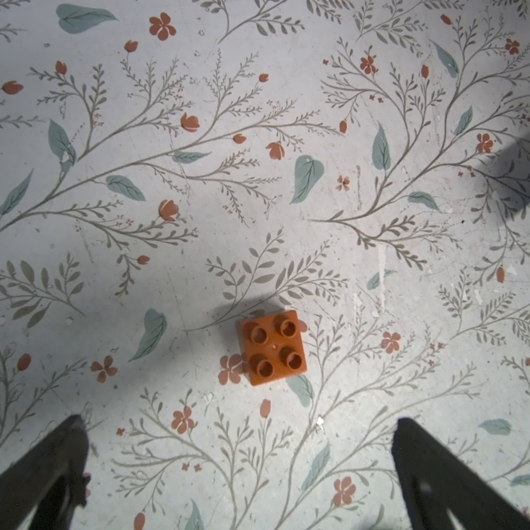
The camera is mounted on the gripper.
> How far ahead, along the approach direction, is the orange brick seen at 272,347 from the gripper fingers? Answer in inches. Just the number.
2.4
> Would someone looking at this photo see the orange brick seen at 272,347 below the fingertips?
no
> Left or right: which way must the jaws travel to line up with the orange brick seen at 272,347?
right
